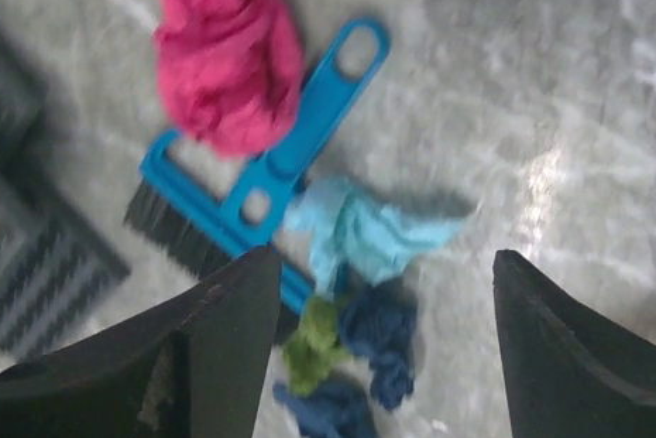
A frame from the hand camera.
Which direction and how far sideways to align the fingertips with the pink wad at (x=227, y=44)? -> 2.2 in left.
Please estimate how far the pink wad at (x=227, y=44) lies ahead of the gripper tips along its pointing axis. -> 3.4 in.
